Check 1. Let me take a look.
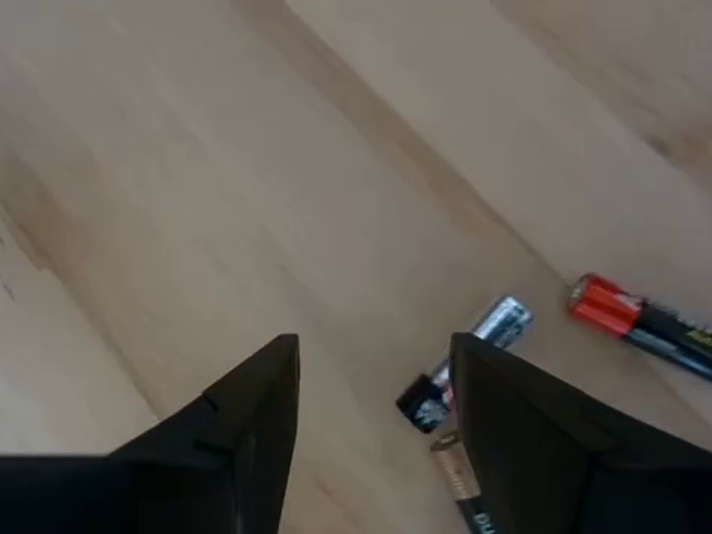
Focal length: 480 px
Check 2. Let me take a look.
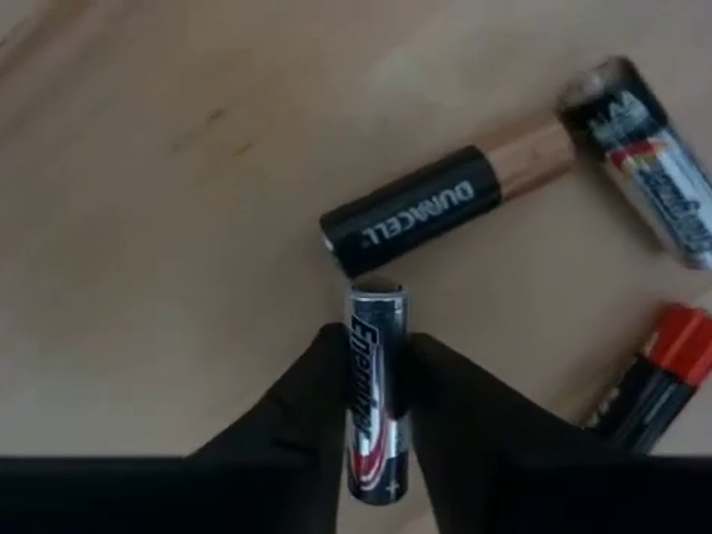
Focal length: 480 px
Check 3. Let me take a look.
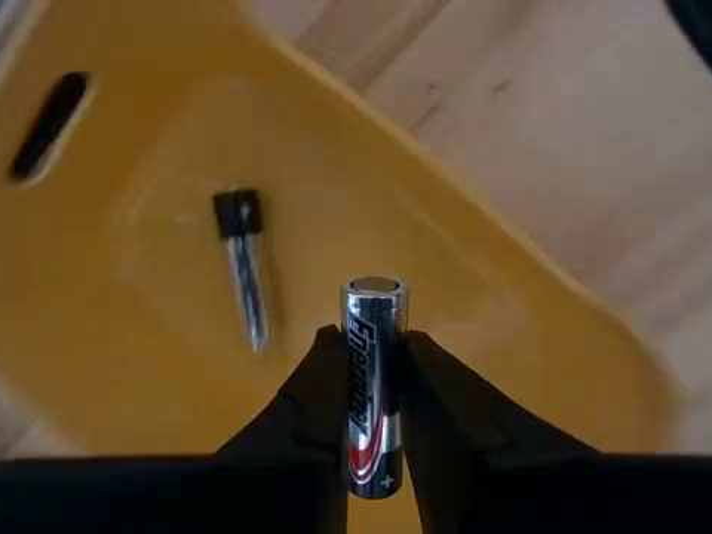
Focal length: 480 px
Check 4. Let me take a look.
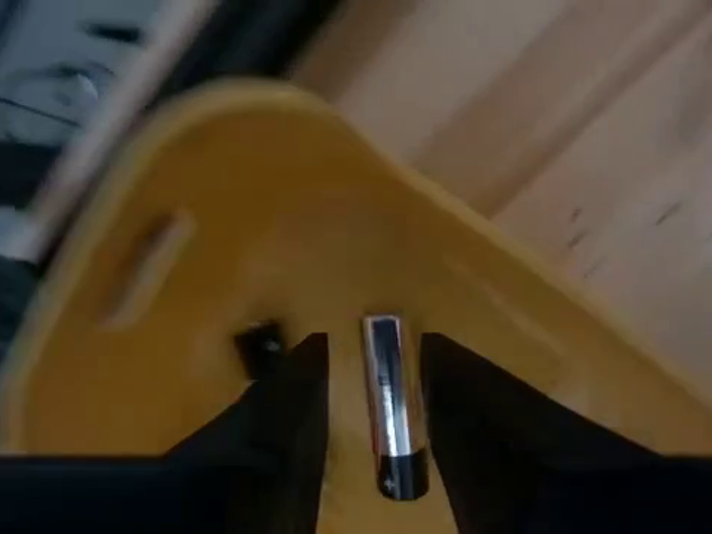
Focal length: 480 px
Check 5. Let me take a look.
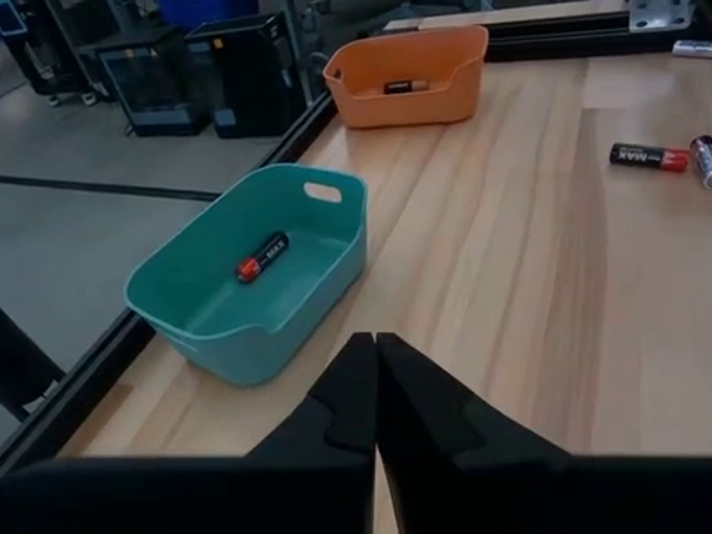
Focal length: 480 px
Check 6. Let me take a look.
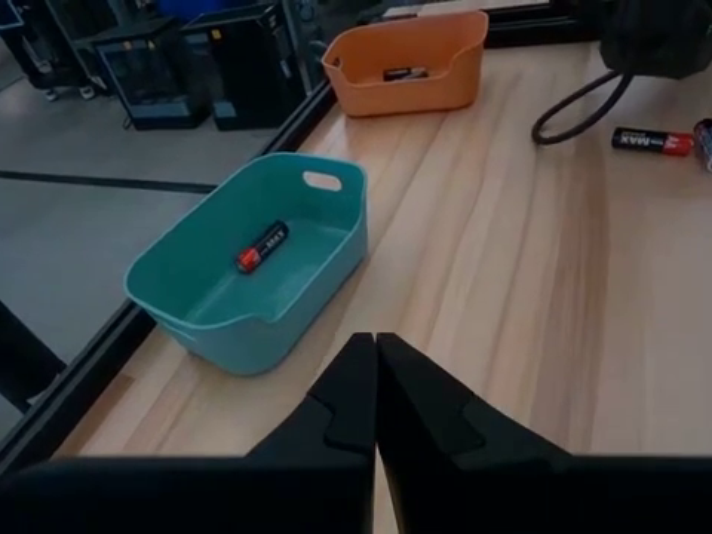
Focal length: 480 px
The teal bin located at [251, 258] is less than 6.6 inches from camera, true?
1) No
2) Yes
1
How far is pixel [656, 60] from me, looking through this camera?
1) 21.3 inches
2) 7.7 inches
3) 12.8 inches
3
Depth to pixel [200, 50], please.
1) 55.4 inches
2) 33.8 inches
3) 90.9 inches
3
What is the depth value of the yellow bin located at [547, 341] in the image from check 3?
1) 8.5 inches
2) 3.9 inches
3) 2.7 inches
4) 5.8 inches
4
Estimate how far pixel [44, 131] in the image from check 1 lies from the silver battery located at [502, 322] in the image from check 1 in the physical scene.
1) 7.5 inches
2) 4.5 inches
1
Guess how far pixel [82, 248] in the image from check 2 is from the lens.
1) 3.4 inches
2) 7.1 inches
1
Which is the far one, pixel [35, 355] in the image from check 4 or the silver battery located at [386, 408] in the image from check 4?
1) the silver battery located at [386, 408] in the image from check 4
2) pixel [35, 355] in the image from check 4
1
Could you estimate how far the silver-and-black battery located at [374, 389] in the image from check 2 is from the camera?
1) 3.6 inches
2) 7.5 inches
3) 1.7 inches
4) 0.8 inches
1
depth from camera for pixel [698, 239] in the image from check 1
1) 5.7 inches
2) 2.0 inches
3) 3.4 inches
1
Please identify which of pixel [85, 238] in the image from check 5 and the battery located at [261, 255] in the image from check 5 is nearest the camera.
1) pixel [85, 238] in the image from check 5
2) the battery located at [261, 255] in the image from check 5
2
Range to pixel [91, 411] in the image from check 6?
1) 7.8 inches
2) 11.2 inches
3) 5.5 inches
2
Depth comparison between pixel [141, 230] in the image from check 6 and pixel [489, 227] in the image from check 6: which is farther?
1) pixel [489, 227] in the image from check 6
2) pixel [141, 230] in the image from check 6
2
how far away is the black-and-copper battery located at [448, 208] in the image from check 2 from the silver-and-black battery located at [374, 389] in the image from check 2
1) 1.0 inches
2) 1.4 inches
2
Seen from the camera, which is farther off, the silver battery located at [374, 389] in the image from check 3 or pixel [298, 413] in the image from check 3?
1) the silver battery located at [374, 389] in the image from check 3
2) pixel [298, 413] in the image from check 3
1
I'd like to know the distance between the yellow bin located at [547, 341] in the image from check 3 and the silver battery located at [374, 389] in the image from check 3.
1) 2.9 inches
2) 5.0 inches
1
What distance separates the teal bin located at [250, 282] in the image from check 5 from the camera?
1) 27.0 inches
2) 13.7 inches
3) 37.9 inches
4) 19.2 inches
2
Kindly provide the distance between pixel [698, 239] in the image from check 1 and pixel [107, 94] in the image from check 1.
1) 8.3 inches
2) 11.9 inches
1
